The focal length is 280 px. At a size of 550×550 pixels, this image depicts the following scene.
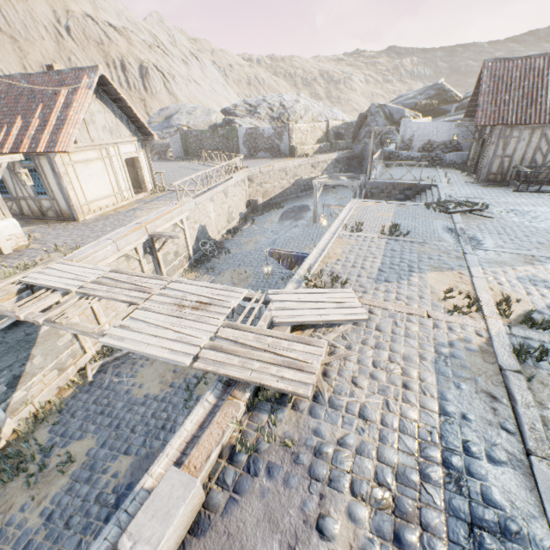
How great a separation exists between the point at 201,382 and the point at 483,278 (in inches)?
331

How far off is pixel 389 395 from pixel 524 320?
11.6 ft

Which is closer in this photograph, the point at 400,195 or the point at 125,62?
the point at 400,195

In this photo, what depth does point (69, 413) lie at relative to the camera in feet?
25.8

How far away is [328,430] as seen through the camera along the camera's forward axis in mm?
3824

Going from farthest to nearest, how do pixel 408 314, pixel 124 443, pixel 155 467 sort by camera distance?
1. pixel 124 443
2. pixel 408 314
3. pixel 155 467

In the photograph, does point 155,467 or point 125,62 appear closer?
point 155,467

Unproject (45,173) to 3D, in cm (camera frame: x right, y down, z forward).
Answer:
(-984, -438, 1182)

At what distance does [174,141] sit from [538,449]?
36.3 m

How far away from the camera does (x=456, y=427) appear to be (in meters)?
3.78

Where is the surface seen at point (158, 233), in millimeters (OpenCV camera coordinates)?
(-4985, -1784, 11773)

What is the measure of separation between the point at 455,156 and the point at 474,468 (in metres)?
22.8

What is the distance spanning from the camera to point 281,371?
4391mm

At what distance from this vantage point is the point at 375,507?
3.05 m

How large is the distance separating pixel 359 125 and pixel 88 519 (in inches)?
1498

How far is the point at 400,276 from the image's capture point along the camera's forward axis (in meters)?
7.29

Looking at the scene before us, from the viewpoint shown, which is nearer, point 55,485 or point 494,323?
point 494,323

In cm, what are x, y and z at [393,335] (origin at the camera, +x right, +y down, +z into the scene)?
(231, 119, 538)

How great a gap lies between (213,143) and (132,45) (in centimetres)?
4701

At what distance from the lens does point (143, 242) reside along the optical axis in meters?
11.8

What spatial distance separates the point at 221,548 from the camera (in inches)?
111

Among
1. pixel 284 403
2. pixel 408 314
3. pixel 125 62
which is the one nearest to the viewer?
pixel 284 403

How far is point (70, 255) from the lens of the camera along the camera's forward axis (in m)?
9.27
